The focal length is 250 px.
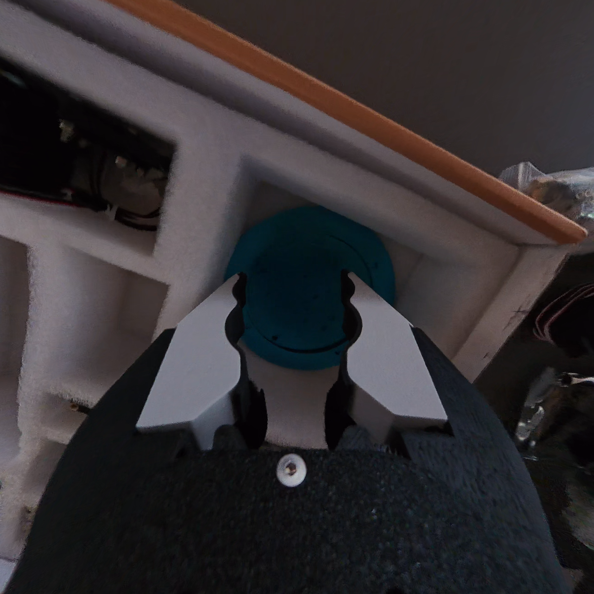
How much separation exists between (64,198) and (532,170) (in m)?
0.264

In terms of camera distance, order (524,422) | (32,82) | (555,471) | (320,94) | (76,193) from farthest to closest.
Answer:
1. (555,471)
2. (524,422)
3. (76,193)
4. (32,82)
5. (320,94)

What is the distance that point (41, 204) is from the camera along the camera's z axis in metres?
0.118

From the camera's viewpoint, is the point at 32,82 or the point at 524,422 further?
the point at 524,422

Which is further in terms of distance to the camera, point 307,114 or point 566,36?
point 566,36

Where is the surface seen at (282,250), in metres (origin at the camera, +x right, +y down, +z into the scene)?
(-0.010, -0.031, 0.168)

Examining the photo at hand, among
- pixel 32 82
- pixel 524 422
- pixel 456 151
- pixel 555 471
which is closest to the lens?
pixel 32 82

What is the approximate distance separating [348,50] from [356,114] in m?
0.106

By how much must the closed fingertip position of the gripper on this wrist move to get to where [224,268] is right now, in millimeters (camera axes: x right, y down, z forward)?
(-46, -4, 7)

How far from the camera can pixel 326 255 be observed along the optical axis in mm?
170

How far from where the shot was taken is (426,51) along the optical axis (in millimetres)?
147

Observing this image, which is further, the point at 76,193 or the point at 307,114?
the point at 76,193

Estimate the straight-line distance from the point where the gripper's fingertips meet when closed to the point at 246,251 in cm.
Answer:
4.1

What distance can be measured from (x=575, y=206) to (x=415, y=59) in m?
0.127

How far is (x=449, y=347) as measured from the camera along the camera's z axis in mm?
126

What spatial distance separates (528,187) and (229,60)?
177 millimetres

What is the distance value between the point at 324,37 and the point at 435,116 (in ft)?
0.265

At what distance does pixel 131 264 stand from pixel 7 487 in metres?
0.172

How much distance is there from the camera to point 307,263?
17.1cm

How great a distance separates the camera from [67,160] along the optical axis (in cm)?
12.9

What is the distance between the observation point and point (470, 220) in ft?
0.352

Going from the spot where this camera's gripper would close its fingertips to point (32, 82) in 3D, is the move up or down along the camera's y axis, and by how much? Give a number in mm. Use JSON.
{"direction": "up", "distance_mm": 76}

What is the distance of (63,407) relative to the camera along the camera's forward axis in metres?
0.144

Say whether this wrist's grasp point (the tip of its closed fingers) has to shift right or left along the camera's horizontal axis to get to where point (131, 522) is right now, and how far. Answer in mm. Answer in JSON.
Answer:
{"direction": "left", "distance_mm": 29}

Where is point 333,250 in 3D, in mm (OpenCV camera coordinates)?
(25, -31, 169)

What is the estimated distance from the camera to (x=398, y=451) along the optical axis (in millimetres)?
62

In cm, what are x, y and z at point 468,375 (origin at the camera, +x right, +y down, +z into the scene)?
(8.0, 3.7, 11.6)
